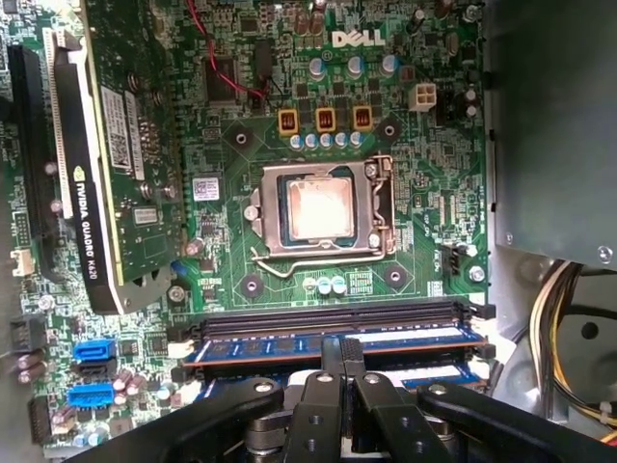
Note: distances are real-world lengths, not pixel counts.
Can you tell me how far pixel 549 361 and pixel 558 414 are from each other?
0.120 feet

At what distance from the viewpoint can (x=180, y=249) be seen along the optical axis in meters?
0.180

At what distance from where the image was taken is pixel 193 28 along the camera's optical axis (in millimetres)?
186

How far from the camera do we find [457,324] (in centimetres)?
19.0

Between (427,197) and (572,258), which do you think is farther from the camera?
(427,197)

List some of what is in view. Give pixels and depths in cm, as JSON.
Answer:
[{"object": "long dark blue ram stick", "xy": [297, 345], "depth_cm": 18.3}, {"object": "silver square processor", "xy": [318, 208], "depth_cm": 19.1}, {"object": "wide green motherboard", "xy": [405, 203], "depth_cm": 19.7}]

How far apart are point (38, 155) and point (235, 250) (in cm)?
10.3

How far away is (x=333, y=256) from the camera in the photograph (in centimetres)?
19.6

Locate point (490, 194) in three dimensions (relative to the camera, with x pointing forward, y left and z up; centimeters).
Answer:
(20.5, -9.8, 2.2)

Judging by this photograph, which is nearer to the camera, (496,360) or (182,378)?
(182,378)

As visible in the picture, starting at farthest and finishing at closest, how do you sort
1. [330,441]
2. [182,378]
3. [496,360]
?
[496,360], [182,378], [330,441]

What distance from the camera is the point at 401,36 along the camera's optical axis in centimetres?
19.0

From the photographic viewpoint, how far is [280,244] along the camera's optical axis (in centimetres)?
19.2

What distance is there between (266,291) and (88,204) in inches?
3.88

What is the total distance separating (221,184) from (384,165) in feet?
0.271

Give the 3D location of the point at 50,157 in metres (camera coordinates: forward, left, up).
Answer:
(0.178, 0.122, 0.037)

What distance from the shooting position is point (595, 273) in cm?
21.4

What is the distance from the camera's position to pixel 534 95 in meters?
0.169
